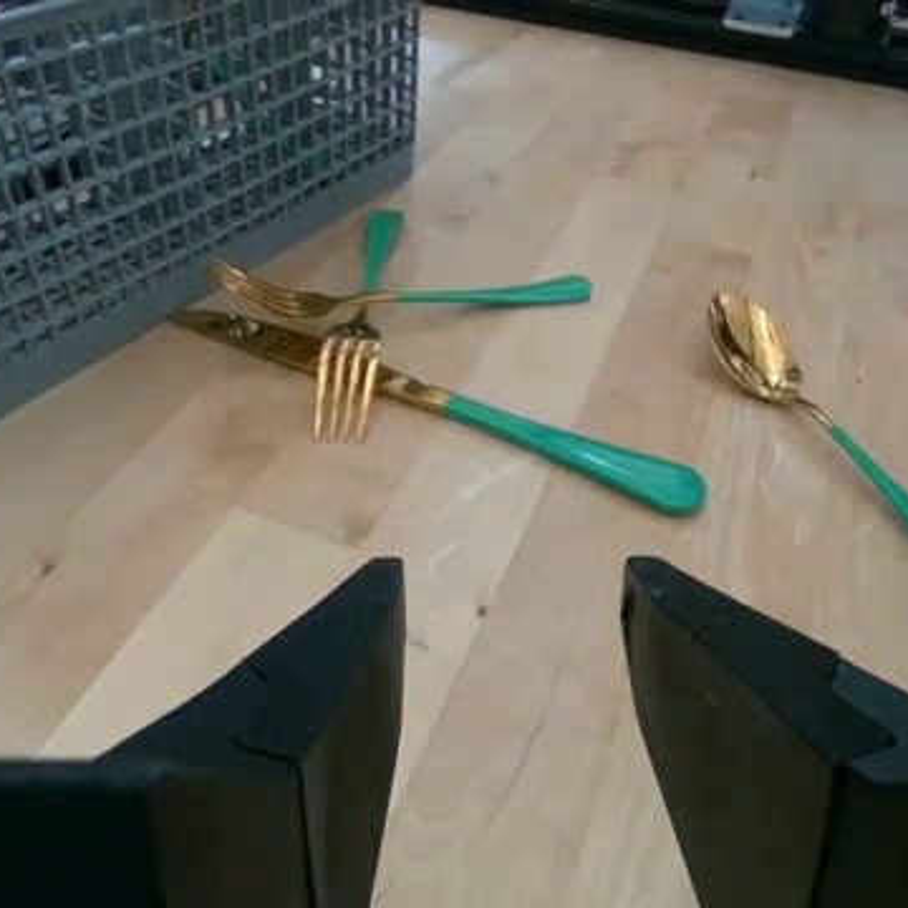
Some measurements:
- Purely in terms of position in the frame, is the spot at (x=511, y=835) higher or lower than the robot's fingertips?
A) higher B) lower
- B) lower
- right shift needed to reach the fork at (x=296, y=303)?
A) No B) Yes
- A) No
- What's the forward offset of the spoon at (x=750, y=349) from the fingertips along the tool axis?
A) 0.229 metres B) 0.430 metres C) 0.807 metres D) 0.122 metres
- A) 0.229 metres
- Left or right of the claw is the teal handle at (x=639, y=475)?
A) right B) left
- A) right
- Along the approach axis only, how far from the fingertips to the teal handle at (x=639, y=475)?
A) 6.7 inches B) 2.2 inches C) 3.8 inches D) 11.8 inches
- A) 6.7 inches
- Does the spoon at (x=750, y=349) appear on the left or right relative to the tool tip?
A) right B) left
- A) right
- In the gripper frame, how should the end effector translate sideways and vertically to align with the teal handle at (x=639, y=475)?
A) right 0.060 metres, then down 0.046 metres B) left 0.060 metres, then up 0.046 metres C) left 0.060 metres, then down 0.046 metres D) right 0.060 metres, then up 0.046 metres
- A) right 0.060 metres, then down 0.046 metres
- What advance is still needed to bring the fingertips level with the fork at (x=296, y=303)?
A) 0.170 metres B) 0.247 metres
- B) 0.247 metres
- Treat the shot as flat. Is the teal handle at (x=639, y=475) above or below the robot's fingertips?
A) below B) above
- B) above
